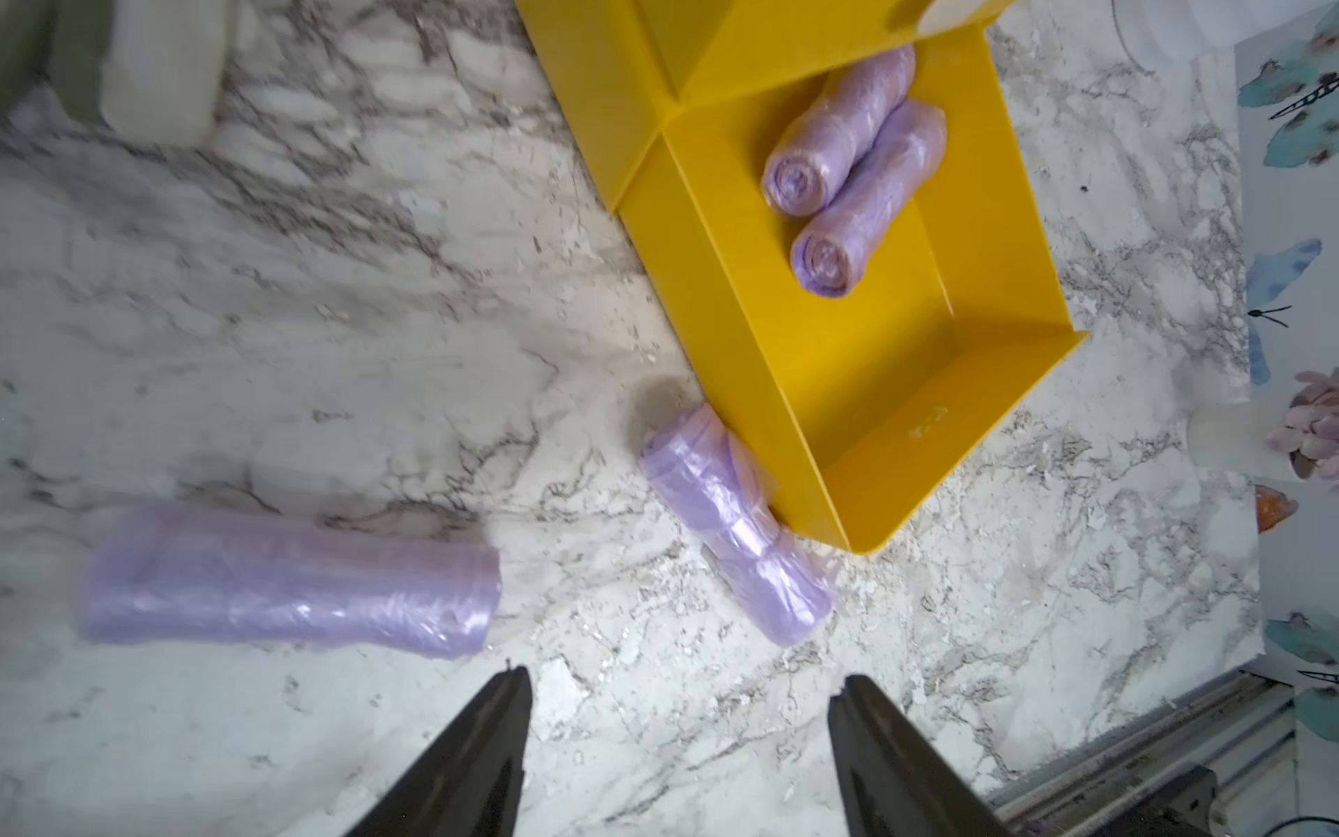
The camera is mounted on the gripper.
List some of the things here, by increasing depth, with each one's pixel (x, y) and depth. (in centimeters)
purple plastic bag roll: [170, 570], 12.6 cm
purple plastic bag roll: [703, 473], 18.9 cm
purple plastic bag roll: [812, 160], 20.1 cm
purple plastic bag roll: [832, 254], 21.7 cm
yellow box: [857, 406], 25.3 cm

